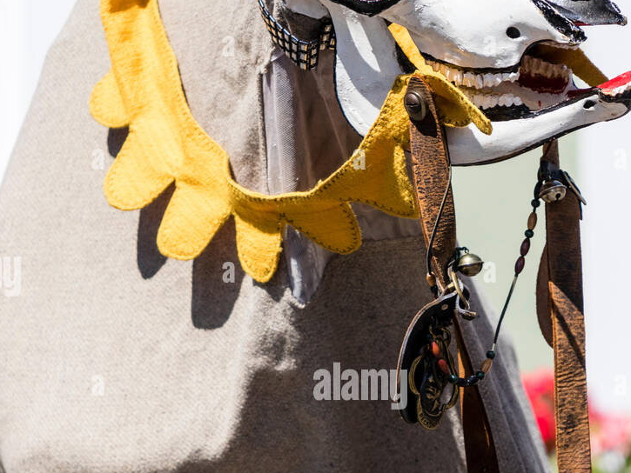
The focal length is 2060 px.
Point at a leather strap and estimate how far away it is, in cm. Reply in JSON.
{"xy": [488, 463], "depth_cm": 214.2}
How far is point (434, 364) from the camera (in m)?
2.060
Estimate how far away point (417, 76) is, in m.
2.021
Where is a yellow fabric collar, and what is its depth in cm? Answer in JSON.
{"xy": [193, 149], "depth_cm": 222.7}
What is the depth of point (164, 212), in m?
2.273
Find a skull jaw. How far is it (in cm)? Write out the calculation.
Position in the image: (465, 143)
Opposite edges: (334, 68), (625, 114)
Apparent size = sqrt((625 - 334)^2 + (114 - 68)^2) = 295 px
Real size ≈ 29.6 cm
Distance = focal length * real size / apparent size = 2060 * 29.6 / 295 = 206.7 cm
